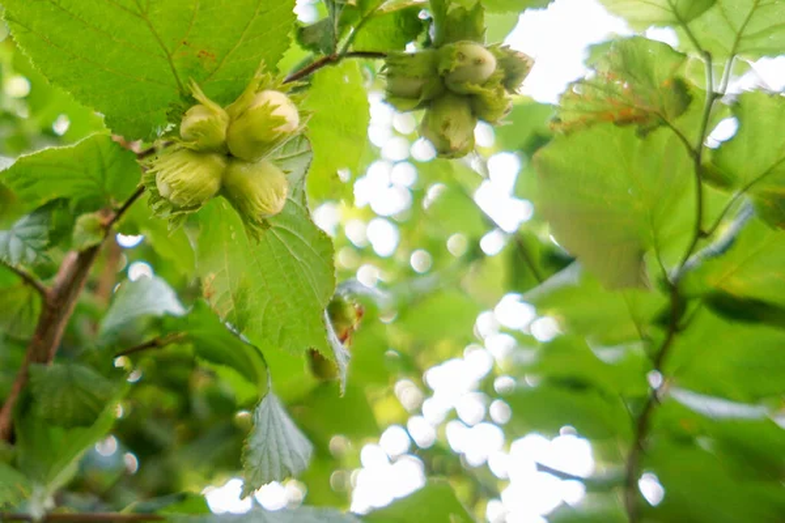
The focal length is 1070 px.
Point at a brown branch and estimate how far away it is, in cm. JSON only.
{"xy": [330, 62], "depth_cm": 31.9}
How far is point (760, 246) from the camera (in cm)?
32.5
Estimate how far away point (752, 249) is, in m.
0.326
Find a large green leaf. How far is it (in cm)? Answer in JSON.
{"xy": [271, 268], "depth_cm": 31.0}
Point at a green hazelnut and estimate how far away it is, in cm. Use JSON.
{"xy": [187, 177], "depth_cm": 27.8}
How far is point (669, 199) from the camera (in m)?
0.329
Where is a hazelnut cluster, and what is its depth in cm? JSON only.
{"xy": [226, 156], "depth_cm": 28.7}
